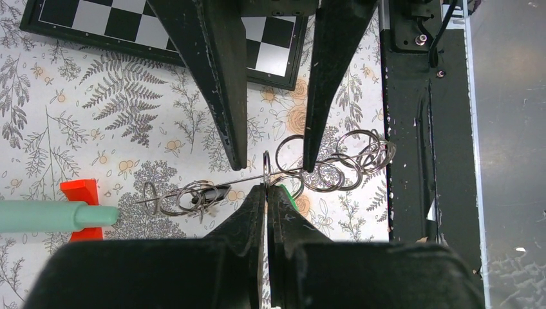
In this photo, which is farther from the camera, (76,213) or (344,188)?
(344,188)

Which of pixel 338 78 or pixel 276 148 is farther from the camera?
pixel 276 148

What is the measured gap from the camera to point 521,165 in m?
0.377

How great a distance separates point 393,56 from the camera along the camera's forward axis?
0.373 meters

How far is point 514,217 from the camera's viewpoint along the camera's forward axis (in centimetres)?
36.8

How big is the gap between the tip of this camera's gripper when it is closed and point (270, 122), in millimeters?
208

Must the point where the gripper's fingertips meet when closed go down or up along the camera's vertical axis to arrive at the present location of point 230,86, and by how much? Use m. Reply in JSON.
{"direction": "up", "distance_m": 0.048}

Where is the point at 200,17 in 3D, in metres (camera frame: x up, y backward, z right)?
(0.045, -0.088, -0.024)

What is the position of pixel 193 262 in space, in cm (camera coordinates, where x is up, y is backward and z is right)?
(-1.2, -3.2, -0.9)

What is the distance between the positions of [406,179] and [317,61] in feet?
1.025

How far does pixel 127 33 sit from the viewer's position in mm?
319

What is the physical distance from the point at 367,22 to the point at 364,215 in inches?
11.78

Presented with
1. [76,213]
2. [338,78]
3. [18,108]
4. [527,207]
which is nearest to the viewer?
[338,78]

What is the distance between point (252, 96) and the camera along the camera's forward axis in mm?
349

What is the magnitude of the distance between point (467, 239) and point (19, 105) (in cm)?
57.4

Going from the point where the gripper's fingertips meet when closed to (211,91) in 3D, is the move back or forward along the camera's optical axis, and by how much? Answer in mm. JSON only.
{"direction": "back", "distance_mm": 43}

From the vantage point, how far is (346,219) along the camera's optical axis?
13.64 inches

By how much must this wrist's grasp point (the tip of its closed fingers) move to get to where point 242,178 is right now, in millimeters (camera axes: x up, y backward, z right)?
(-7, -188, -37)

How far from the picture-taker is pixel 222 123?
11.7 cm

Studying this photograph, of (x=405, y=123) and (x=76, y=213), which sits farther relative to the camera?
(x=405, y=123)

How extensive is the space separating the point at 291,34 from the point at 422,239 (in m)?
0.307

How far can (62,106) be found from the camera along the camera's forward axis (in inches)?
12.72

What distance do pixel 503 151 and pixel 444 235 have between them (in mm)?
146

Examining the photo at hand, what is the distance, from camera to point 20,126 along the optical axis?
31.6 centimetres

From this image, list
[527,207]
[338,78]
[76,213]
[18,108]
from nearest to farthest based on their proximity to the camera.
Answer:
[338,78] < [76,213] < [18,108] < [527,207]

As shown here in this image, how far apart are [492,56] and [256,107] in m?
0.343

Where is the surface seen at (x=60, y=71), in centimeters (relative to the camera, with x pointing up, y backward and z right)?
(10.3, -32.6, -25.6)
